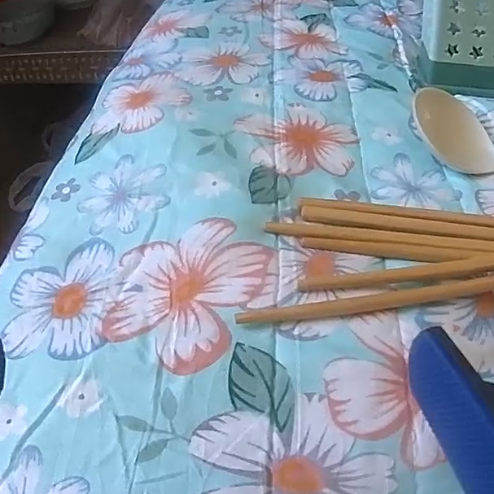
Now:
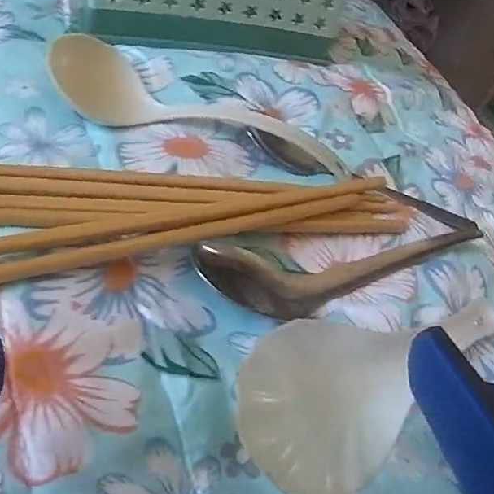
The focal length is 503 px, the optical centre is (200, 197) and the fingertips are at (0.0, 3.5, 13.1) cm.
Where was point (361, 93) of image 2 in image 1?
out of view
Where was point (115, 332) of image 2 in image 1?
[484, 351]
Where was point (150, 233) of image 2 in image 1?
out of view
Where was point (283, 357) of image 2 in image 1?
out of view
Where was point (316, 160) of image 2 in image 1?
out of view
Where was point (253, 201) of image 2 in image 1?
out of view
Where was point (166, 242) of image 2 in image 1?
out of view
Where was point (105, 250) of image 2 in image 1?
[479, 283]
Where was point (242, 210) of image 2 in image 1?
out of view
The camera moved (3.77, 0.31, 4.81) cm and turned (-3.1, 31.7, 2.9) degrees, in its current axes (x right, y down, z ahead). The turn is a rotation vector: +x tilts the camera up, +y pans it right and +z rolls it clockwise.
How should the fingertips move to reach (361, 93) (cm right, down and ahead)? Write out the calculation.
Same point in image 1: out of view, so can't triangulate
Depth by eye ≈ 33.2 cm
Right of the camera ≈ 11.2 cm
Down from the camera ≈ -7.2 cm
Offset = (right, down, depth) − fingertips = (11.2, -7.2, 33.2) − (0.0, 3.5, 13.1) = (11.2, -10.7, 20.1) cm
Between the fingers? no
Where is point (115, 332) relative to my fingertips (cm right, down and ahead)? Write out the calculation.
Same point in image 1: (484, 351)
Lens distortion: too large to triangulate
Depth by eye ≈ 16.4 cm
Right of the camera ≈ -2.9 cm
Down from the camera ≈ 4.6 cm
Offset = (right, down, depth) − fingertips = (-2.9, 4.6, 16.4) − (0.0, 3.5, 13.1) = (-2.9, 1.1, 3.3) cm
Between the fingers? no
